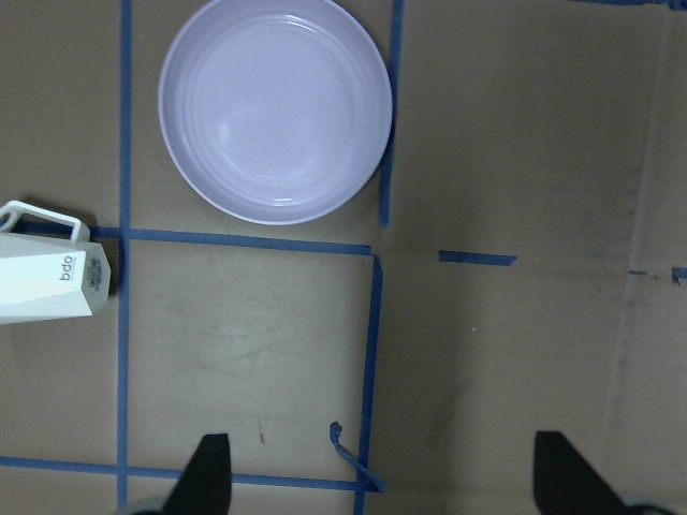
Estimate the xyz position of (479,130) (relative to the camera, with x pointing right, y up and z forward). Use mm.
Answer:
(121, 116, 457)

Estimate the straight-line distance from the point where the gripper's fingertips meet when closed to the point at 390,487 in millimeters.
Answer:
391

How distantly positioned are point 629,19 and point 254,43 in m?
0.336

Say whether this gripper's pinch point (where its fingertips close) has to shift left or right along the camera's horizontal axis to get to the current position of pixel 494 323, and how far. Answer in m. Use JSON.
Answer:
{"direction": "right", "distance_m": 0.130}

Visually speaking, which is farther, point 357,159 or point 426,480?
point 426,480

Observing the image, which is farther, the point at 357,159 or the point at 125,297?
the point at 125,297

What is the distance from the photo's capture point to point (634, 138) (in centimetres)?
45.9

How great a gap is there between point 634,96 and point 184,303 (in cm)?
46.4

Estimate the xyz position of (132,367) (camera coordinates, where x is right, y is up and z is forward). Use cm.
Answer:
(-21.2, -10.9, 48.9)

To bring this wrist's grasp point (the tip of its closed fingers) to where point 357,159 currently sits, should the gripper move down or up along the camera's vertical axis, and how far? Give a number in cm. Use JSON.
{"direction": "up", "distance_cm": 14.7}

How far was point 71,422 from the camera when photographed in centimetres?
49.7

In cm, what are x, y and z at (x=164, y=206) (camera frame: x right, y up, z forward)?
(-17.2, 4.7, 46.6)

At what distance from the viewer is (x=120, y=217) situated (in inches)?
18.42

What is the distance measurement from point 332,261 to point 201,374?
172 millimetres

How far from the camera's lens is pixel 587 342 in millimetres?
487

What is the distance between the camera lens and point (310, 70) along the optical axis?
0.443 metres

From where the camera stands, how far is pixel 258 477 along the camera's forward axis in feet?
1.657

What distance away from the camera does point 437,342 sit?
48.6cm

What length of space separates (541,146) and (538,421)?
0.271 metres

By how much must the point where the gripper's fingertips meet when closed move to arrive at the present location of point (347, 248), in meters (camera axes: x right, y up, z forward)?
(-0.013, 0.066, 0.312)

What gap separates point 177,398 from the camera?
49.3 cm

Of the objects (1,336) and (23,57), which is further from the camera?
(1,336)

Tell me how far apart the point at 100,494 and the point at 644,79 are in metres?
0.666

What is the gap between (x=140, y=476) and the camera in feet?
1.656

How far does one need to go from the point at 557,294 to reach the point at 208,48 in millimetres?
395
